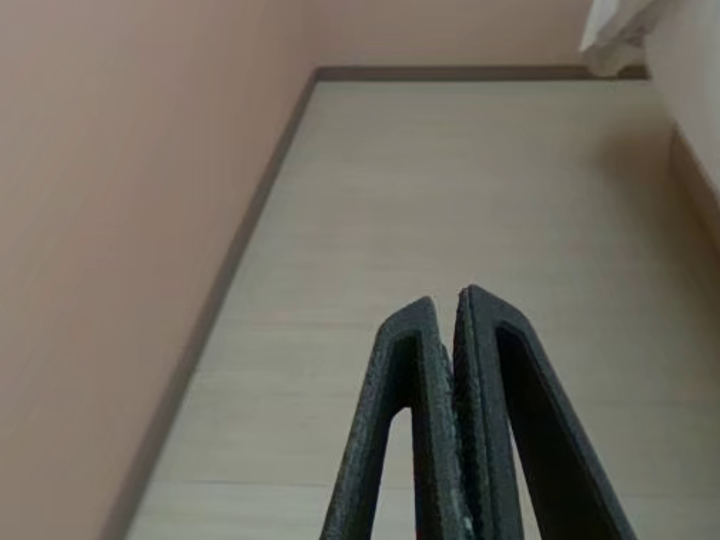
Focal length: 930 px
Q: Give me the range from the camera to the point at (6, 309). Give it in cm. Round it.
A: I'd say 83cm.
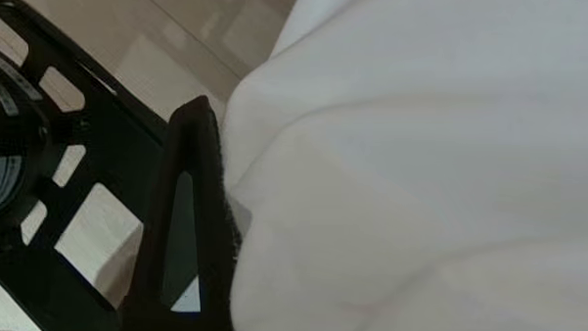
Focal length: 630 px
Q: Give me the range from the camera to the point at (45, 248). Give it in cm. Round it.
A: I'd say 40cm.
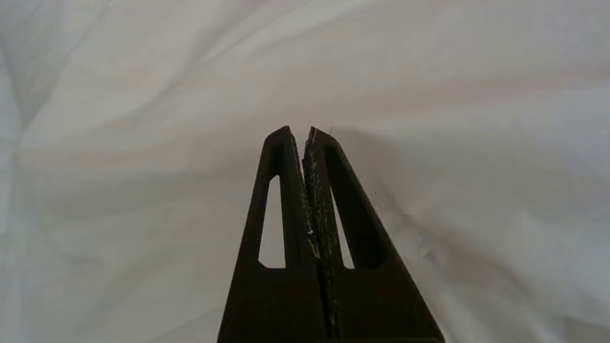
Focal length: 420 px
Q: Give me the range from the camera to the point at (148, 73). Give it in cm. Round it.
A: I'd say 28cm.
